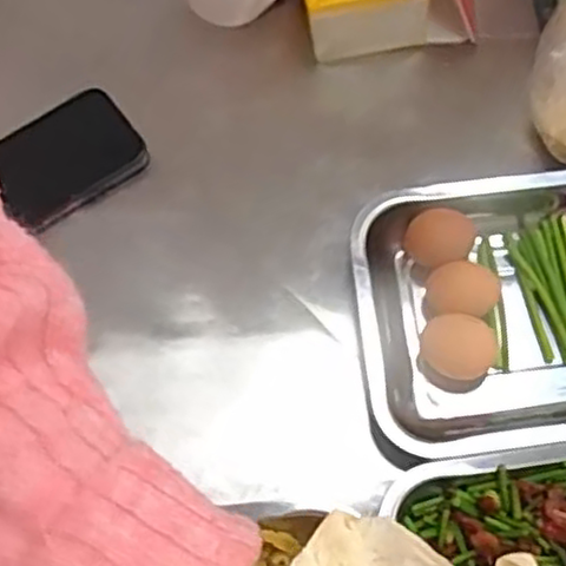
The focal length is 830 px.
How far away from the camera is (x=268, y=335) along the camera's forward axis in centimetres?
62.5

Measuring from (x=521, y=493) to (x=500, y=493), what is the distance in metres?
0.015

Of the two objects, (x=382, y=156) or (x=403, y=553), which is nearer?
(x=403, y=553)

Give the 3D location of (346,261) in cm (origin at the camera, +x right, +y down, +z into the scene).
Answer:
(5.0, -1.6, 63.5)

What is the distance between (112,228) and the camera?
0.653 m

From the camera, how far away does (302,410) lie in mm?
613

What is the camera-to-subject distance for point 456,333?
573mm

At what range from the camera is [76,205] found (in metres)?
0.664

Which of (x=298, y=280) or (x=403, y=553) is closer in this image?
(x=403, y=553)

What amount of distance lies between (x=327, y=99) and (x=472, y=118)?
4.85 inches

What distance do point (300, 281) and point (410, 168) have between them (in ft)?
0.433

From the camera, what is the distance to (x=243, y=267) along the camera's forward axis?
64.1 centimetres

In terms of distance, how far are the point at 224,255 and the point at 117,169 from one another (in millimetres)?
109

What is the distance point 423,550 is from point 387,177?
38.9 cm

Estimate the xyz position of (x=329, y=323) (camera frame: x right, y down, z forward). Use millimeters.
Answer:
(37, 31, 627)

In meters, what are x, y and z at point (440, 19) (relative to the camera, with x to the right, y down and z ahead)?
(0.132, -0.217, 0.689)

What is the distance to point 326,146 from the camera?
68.0 centimetres

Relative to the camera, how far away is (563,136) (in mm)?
633

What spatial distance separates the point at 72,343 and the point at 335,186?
0.316m

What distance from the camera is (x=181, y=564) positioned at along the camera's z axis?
0.334 metres
